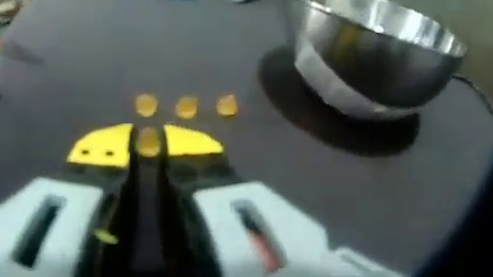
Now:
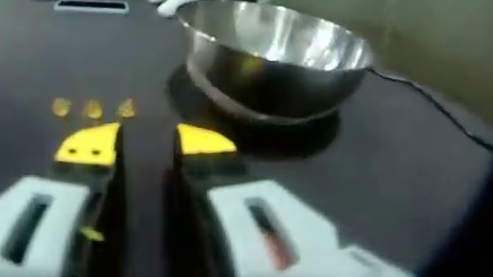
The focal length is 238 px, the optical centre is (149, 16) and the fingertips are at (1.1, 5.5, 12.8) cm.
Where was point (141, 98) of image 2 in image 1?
[235, 91]
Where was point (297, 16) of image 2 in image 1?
[388, 4]
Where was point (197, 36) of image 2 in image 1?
[313, 9]
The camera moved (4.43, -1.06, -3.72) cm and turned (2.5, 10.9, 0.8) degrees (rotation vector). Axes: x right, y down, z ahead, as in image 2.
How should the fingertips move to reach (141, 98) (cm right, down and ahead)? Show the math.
Same point in image 1: (235, 91)
Lens distortion: too large to triangulate
Depth ≈ 22.9 cm
Right of the camera ≈ -0.7 cm
Down from the camera ≈ 8.3 cm
Offset = (right, down, depth) - fingertips = (-0.7, 8.3, 22.9) - (1.1, 5.5, 12.8) = (-1.8, 2.8, 10.1) cm
If I closed now, would that point be between the fingertips? no
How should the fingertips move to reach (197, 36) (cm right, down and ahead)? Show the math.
Same point in image 1: (313, 9)
Lens distortion: too large to triangulate
Depth ≈ 16.1 cm
Right of the camera = (x - centre x) * depth / focal length = (197 - 149) * 16.1 / 238 = 3.2 cm
Down from the camera = (y - centre y) * depth / focal length = (36 - 16) * 16.1 / 238 = 1.4 cm
Offset = (right, down, depth) - fingertips = (3.2, 1.4, 16.1) - (1.1, 5.5, 12.8) = (2.1, -4.1, 3.3) cm
If I closed now, would that point be between the fingertips? no
